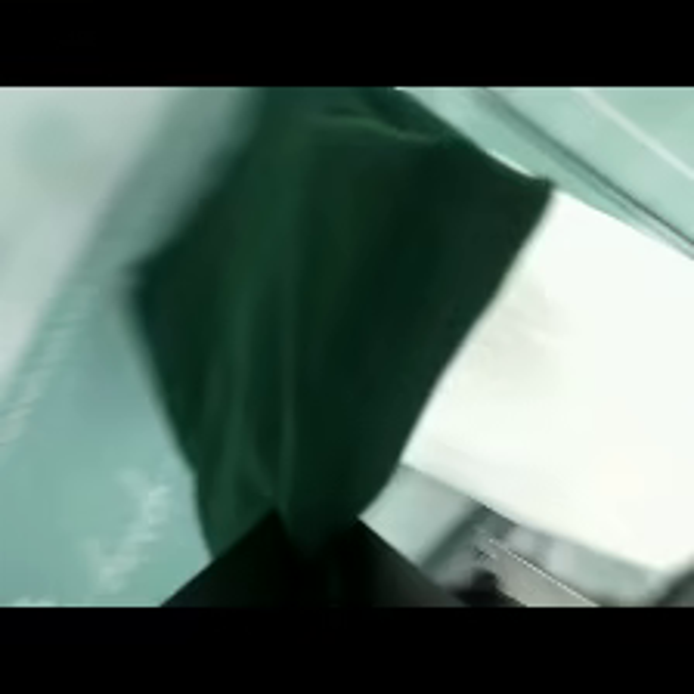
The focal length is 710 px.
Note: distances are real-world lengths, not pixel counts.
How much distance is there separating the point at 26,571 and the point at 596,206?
1.586ft

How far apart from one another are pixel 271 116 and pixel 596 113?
0.191 m

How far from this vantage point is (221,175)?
453 millimetres

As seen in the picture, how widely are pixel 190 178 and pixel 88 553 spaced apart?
291 millimetres

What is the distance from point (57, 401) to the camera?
1.702ft

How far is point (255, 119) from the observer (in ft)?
1.444

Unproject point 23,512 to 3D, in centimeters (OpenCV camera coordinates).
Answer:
(-21.2, 9.7, 54.2)

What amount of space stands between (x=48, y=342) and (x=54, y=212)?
9.1 centimetres

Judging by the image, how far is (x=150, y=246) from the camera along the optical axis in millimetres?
478

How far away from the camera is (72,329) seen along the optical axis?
503 mm

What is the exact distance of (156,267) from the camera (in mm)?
479

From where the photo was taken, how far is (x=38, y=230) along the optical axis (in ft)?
1.615

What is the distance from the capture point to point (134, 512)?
0.530 metres

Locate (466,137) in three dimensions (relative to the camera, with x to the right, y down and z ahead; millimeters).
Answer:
(100, -150, 430)

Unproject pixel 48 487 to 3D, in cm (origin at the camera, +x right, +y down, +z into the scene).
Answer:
(-19.1, 7.7, 53.7)

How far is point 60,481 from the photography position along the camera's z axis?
0.534 metres

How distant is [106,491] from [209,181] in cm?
23.8

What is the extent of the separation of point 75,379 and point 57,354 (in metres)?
0.022
